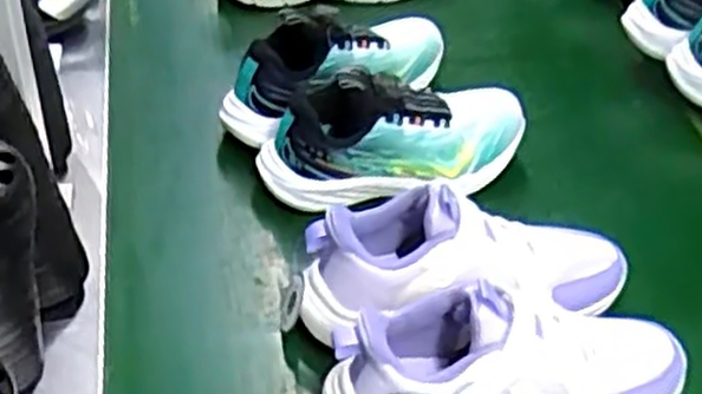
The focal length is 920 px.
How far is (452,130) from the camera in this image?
2.635ft

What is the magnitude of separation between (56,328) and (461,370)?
12.03 inches

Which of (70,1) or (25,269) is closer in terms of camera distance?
(25,269)

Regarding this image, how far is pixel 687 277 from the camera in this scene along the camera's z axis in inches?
33.32

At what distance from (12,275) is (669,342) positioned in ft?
1.457

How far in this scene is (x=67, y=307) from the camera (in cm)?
67.3

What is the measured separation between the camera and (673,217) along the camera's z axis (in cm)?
88.6

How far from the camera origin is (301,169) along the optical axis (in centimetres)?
78.1

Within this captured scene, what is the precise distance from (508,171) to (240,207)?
0.780 feet

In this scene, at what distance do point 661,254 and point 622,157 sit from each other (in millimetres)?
109

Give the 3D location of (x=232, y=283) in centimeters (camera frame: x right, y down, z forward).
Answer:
(-9.6, 7.0, 73.3)

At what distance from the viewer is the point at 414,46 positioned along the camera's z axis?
87.7 cm

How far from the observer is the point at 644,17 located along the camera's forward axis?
93.5 centimetres

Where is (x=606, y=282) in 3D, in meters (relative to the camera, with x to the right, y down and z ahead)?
(0.190, 0.065, 0.717)

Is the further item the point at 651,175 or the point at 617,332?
the point at 651,175

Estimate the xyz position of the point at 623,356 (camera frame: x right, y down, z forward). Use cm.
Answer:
(18.2, 10.9, 64.9)

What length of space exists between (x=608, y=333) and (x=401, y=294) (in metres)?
0.143

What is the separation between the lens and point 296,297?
2.282 feet

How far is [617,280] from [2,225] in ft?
1.529

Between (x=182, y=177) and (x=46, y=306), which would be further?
(x=182, y=177)

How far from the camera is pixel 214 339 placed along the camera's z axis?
0.692m

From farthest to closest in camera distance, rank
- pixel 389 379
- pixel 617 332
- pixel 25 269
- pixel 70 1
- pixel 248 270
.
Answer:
pixel 70 1 > pixel 248 270 > pixel 617 332 > pixel 389 379 > pixel 25 269

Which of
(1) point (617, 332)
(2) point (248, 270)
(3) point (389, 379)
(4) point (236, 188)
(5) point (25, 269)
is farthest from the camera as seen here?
(4) point (236, 188)
